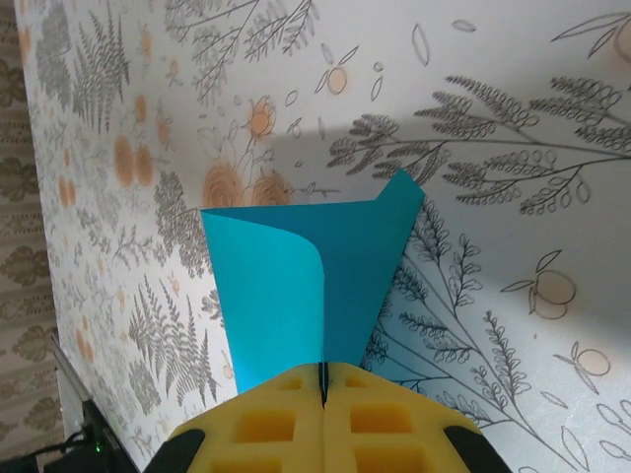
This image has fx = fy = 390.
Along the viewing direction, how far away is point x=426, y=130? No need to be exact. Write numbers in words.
twelve centimetres

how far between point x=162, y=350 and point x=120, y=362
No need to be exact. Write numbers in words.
twelve centimetres

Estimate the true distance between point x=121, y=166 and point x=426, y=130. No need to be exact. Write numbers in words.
twenty-seven centimetres

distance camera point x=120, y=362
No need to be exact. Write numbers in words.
thirty-nine centimetres

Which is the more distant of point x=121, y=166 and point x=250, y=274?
point x=121, y=166

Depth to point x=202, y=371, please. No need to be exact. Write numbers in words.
twenty-six centimetres

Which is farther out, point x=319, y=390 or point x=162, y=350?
point x=162, y=350

